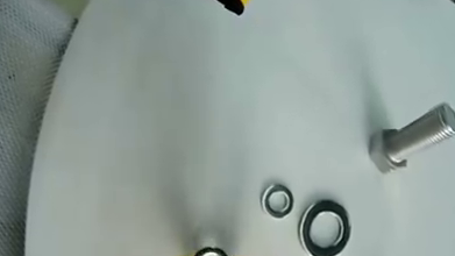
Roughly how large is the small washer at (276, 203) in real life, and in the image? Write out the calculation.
Real size: about 1.9 cm
Opposite edges: (276, 184), (276, 218)
Size in the image = 218 - 184 = 34 px
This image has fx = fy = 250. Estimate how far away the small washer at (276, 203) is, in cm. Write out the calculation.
Distance from the camera = focal length * real size / size in the image = 250 * 1.9 / 34 = 14.0 cm
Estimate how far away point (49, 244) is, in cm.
12.5
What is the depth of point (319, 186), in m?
0.14
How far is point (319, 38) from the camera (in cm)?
17.2
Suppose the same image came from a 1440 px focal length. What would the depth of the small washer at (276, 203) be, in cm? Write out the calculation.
Distance from the camera = focal length * real size / size in the image = 1440 * 1.9 / 34 = 80.5 cm
